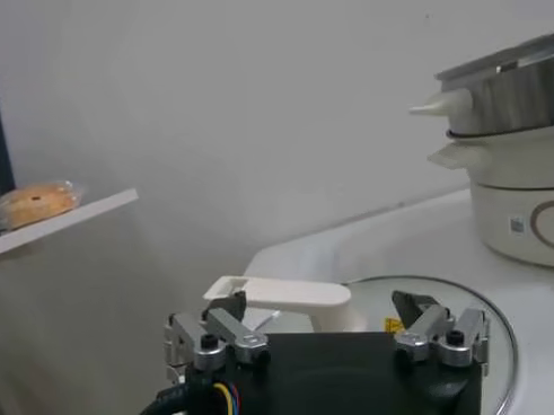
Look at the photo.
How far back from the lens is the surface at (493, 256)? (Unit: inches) 17 in
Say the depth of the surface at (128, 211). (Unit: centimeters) 90 cm
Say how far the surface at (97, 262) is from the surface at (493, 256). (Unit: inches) 35 in
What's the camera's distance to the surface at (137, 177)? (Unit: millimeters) 868 mm
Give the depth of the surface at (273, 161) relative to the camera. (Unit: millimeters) 789 mm
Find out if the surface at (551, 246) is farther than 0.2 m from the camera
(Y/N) Y
